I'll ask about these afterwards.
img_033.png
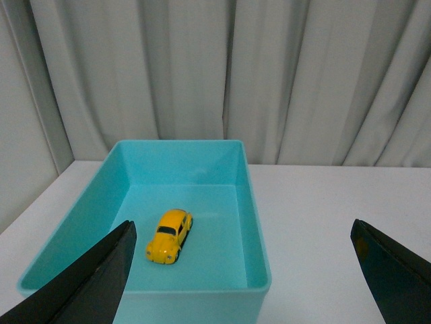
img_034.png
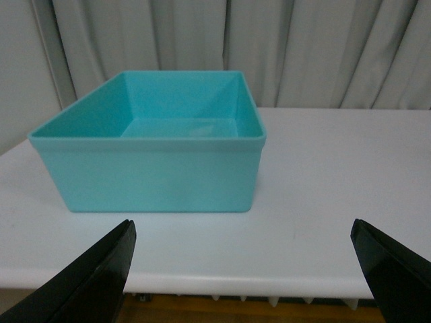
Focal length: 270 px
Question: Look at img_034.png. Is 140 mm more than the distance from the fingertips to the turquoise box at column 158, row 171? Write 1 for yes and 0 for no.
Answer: 0

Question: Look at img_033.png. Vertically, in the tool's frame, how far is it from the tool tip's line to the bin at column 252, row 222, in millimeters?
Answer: down 156

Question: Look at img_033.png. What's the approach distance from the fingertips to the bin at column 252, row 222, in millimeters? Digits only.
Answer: 173

